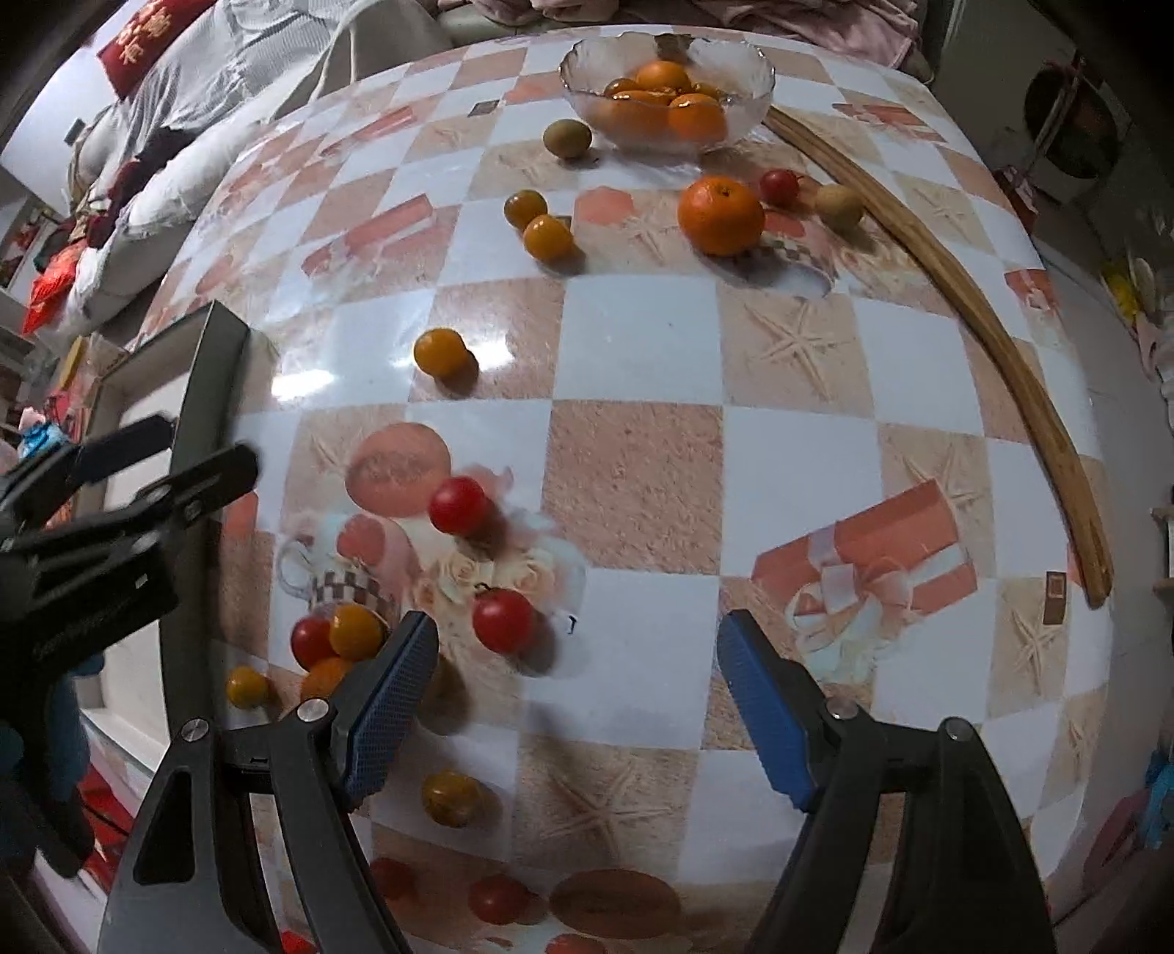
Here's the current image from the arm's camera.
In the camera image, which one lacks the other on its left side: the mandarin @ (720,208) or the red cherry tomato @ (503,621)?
the red cherry tomato
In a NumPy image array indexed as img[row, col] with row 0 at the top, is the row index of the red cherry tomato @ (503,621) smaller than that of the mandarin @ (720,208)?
no
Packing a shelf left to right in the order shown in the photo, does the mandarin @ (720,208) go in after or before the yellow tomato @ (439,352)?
after
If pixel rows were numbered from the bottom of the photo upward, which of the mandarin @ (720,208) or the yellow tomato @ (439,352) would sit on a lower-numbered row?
the yellow tomato
